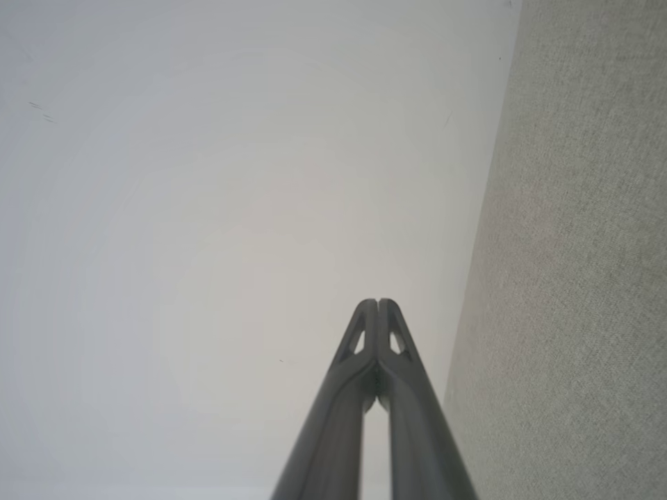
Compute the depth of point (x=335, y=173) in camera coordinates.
Approximately 53.3 centimetres.
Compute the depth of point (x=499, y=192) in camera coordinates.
Approximately 27.9 centimetres.
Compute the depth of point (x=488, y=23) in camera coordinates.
Approximately 46.8 centimetres.
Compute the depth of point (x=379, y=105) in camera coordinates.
Approximately 50.5 centimetres.
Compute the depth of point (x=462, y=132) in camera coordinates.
Approximately 51.6 centimetres.
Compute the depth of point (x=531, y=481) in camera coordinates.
Approximately 20.0 centimetres.
